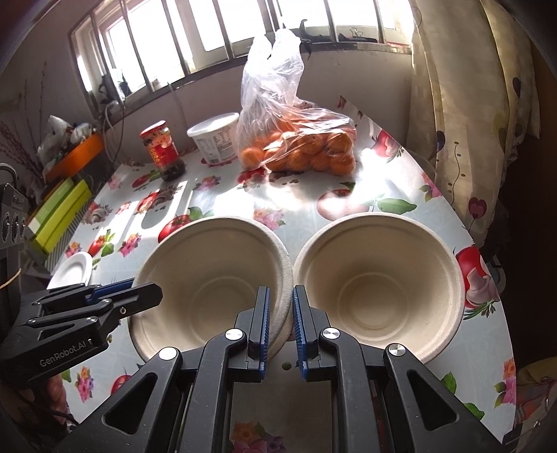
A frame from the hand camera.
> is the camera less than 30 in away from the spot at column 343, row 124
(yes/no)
Yes.
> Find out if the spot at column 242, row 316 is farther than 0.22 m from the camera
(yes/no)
No.
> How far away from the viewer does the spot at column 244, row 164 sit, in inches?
14.4 in.
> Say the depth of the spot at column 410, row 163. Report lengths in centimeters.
25.7 cm.
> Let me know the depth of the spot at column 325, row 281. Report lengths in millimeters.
174 mm.
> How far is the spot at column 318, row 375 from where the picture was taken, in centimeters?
6.6 cm.
